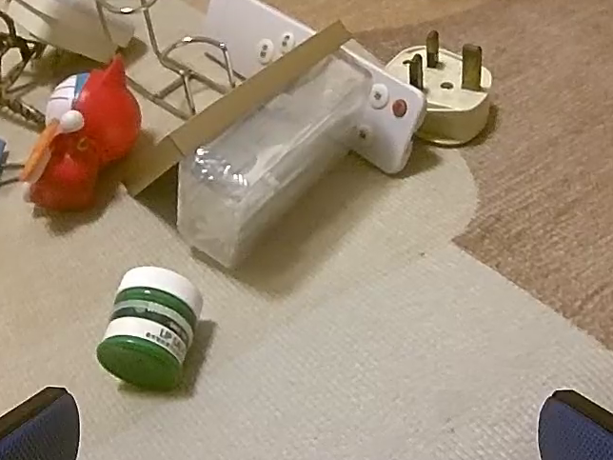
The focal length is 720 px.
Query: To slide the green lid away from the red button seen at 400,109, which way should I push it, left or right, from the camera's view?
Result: left
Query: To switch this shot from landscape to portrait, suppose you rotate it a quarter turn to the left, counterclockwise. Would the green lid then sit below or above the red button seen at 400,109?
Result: below
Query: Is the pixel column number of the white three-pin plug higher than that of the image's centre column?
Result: yes
